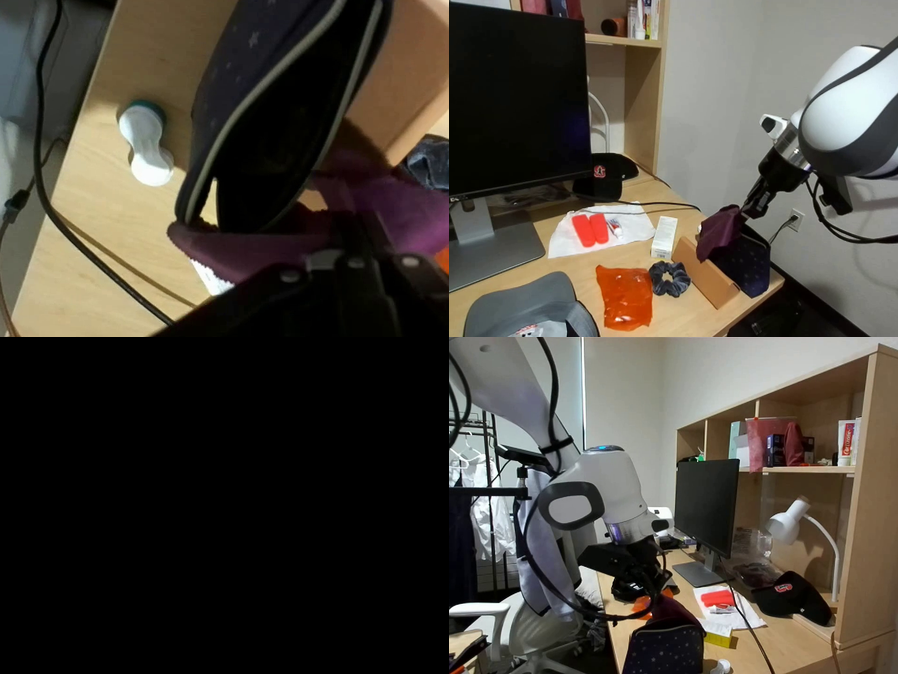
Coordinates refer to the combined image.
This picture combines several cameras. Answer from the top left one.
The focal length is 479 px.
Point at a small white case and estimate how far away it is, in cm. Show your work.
Position in the image: (147, 143)
Opposite edges: (136, 101), (155, 186)
Span in the image = √((155 − 136)² + (186 − 101)²) = 87 px
True span ≈ 6.6 cm
Distance from the camera = focal length × true span / span in the image = 479 × 6.6 / 87 = 36.3 cm
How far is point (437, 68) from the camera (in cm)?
23.9
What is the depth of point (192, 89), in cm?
32.3
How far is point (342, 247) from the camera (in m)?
0.144
